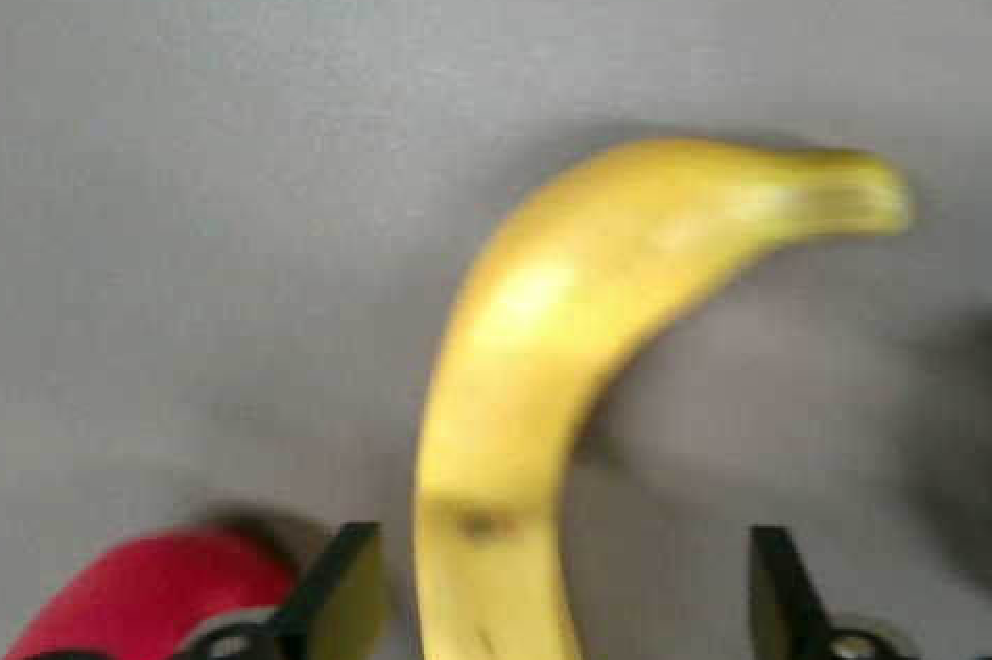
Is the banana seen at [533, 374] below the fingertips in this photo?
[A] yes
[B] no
[B] no

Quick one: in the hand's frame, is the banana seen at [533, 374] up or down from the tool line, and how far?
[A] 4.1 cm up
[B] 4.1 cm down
[A] 4.1 cm up

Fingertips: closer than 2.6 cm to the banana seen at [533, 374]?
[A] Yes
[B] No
[B] No

